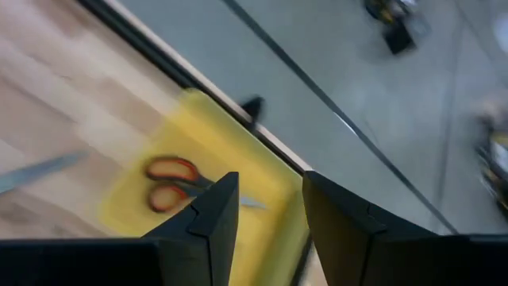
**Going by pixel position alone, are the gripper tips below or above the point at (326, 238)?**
above

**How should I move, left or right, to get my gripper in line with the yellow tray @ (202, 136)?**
left

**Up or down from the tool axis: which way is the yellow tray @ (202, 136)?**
down

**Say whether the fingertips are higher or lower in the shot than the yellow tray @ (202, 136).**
lower

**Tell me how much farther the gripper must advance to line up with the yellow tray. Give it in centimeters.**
approx. 27cm

